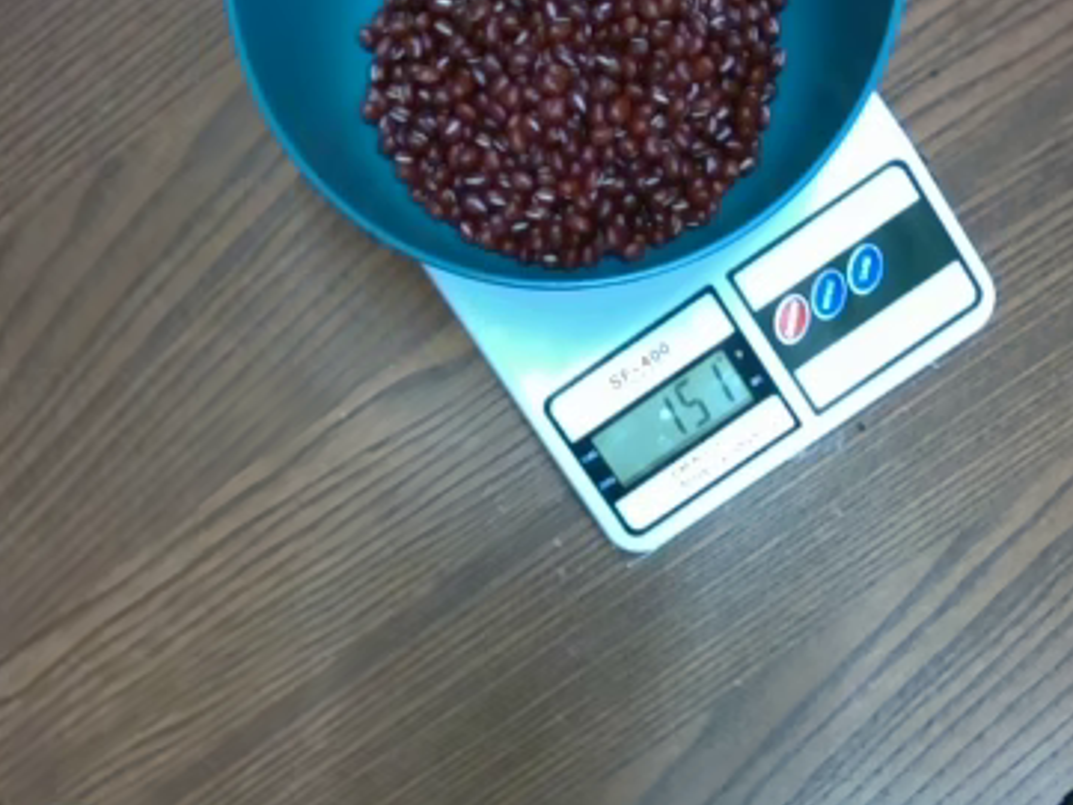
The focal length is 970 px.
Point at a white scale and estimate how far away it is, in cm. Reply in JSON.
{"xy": [682, 372], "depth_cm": 32.0}
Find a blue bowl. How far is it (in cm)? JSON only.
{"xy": [298, 63], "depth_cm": 26.3}
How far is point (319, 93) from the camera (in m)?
0.274
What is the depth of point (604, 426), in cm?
32.1
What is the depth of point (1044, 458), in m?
0.336
